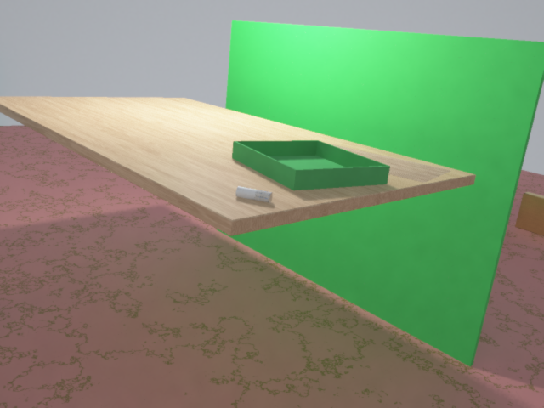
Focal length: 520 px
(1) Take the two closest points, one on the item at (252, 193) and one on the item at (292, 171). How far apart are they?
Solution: 10.4 cm
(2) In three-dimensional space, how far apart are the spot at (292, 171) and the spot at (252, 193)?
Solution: 14.0 cm
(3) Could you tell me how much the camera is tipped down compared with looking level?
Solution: 17°
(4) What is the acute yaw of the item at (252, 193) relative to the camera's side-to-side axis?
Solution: 18°
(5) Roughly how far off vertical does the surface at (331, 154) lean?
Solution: 0°
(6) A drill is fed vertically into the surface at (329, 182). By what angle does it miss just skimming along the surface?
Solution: 0°
